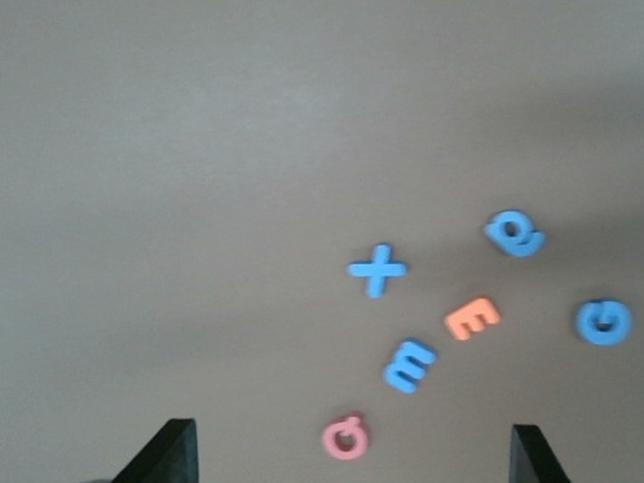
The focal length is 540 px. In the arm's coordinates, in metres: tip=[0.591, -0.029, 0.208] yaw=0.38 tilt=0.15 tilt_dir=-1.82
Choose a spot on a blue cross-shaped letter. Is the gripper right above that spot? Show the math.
Blue cross-shaped letter: pixel (379, 269)
Spot straight below the gripper: (400, 275)
Error right in the picture ≈ -0.014 m
Error up in the picture ≈ 0.006 m
Picture right, in the arm's axes = (cos(yaw), sin(yaw)) = (cos(0.38), sin(0.38)) = (0.929, 0.371)
Picture up, in the arm's axes = (-sin(yaw), cos(yaw)) = (-0.371, 0.929)
Move = error right × picture right + error up × picture up = -0.014 × (0.929, 0.371) + 0.006 × (-0.371, 0.929) = (-0.015, 0.000) m
Goal = tip + move = (0.591, -0.029) + (-0.015, 0.000) = (0.576, -0.029) m
Distance to move = √((-0.015)² + 0.000²) = 0.015 m
Lined up (within 0.02 m)? 0.015 < 0.02, so yes
